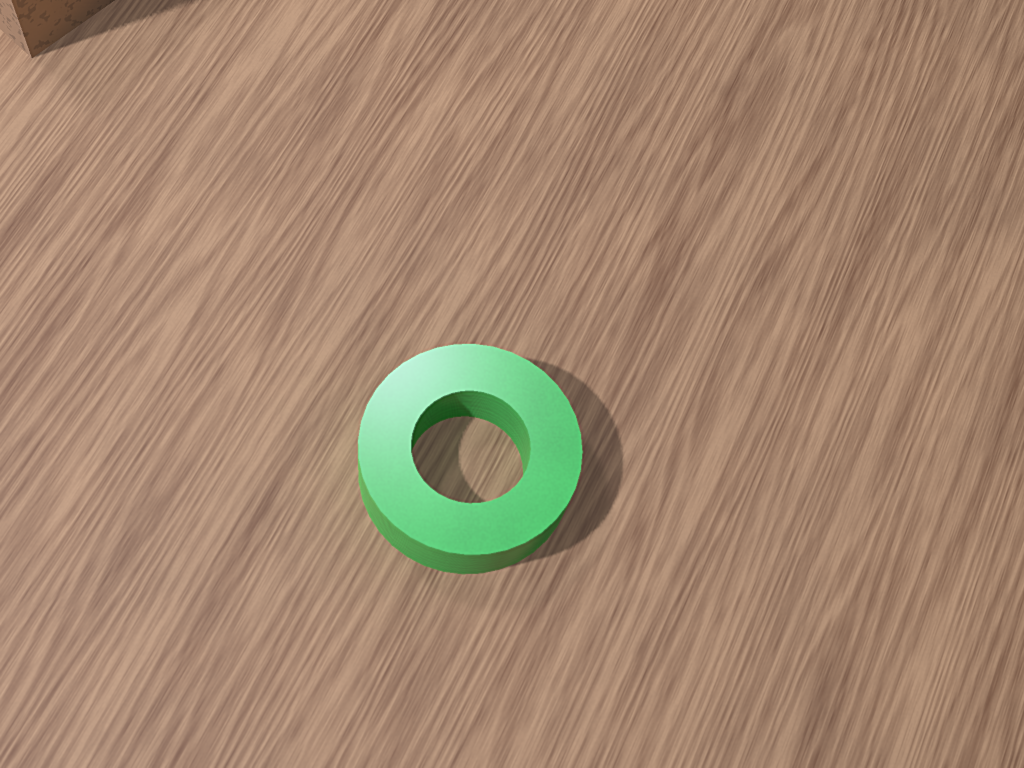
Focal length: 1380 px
the spot at pixel (385, 469) camera depth: 36 cm
the spot at pixel (469, 508) observed depth: 36 cm
which farther the spot at pixel (822, 746) vs the spot at pixel (712, 2): the spot at pixel (712, 2)
camera range to the spot at pixel (29, 0): 40 cm
point-to-point distance the spot at pixel (712, 2)–the spot at pixel (432, 547): 22 cm
